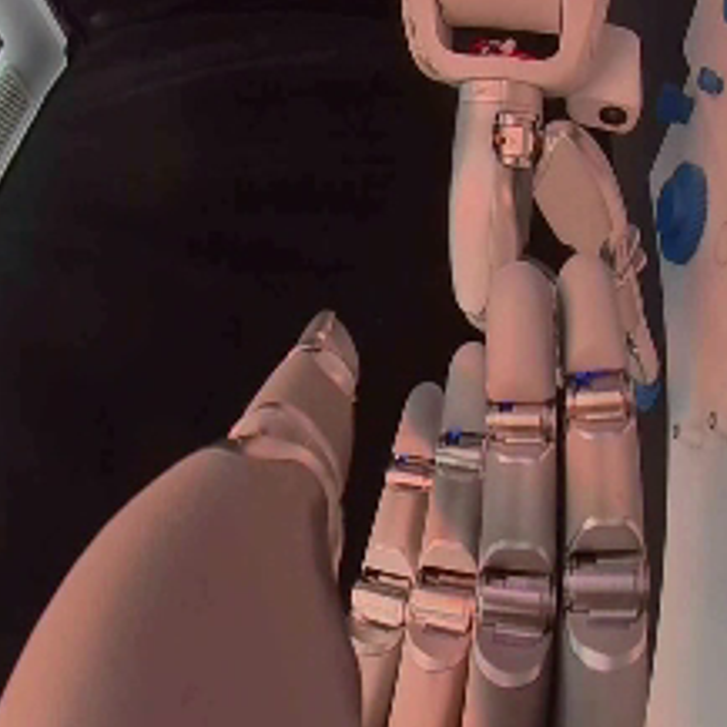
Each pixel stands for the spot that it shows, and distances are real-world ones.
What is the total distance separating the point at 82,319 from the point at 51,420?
0.649 ft

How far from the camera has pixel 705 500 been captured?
0.230m

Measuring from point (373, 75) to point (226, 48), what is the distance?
1.576 feet

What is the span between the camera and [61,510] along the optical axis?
733 millimetres

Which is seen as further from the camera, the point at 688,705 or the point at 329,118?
the point at 329,118

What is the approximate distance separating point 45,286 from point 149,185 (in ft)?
1.103

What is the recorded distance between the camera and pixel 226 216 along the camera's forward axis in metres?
0.924

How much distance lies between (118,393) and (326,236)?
1.538 feet

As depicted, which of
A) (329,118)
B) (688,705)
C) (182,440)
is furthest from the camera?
(329,118)

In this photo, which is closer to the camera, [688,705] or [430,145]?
[688,705]

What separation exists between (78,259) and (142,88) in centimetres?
52.9

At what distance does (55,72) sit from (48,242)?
883mm

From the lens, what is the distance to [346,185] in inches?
35.20

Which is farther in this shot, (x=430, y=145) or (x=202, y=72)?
(x=202, y=72)

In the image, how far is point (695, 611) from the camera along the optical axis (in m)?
0.208

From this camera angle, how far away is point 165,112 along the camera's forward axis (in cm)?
113.5

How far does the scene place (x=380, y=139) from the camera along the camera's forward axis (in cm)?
93.2

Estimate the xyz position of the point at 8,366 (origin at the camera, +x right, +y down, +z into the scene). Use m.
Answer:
(-0.866, -0.040, 0.908)

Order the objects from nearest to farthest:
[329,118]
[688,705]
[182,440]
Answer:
[688,705]
[182,440]
[329,118]

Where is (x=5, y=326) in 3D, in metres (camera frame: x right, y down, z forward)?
(-0.925, -0.130, 0.964)

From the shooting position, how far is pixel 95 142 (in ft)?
3.846

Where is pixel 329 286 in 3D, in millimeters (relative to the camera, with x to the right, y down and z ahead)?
(-57, -110, 807)

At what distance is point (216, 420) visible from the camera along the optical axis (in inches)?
29.25
